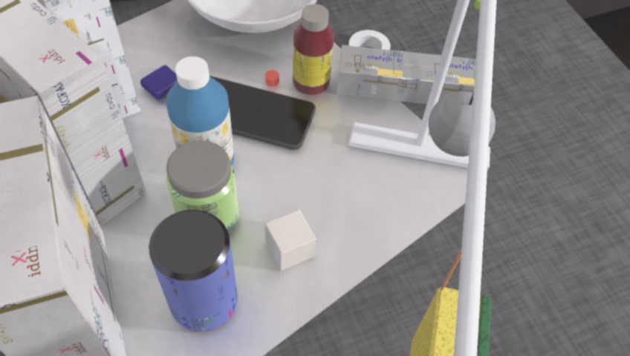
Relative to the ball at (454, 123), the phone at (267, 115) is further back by 0.35 m.
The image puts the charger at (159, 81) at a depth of 0.75 m.
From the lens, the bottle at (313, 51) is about 0.71 m away.
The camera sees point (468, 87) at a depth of 0.74 m.
